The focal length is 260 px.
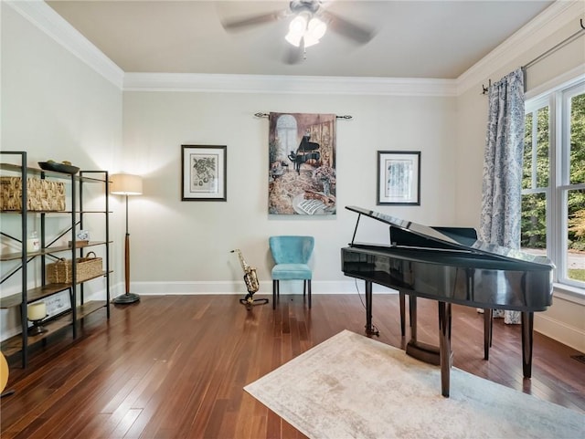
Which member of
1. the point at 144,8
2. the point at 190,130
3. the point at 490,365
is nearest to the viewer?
the point at 490,365

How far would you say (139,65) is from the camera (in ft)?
11.2

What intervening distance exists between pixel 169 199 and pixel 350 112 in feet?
9.54

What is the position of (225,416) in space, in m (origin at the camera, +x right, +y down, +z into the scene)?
(-0.39, 1.15, 1.51)

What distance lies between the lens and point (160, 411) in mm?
1553

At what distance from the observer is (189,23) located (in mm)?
2615

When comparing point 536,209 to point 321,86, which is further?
point 321,86

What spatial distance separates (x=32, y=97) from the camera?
2410 millimetres

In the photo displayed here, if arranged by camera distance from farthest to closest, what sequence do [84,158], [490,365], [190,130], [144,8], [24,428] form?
[190,130]
[84,158]
[144,8]
[490,365]
[24,428]

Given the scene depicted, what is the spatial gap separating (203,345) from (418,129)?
3.93 m

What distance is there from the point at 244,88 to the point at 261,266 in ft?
8.48

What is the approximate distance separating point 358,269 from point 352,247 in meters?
0.25

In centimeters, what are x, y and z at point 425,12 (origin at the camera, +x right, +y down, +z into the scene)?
(126, -196, 246)

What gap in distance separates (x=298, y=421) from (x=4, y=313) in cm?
259

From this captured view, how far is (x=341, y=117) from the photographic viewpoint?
3.77 metres

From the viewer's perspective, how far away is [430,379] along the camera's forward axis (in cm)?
183

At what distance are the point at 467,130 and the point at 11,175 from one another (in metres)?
5.20

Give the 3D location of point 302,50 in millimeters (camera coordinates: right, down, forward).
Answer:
(111, -1955, 3004)

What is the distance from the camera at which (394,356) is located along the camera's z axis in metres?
2.12

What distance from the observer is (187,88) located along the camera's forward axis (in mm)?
3699

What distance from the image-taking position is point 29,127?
2.39 m

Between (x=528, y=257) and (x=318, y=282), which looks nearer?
(x=528, y=257)

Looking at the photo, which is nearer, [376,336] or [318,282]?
[376,336]
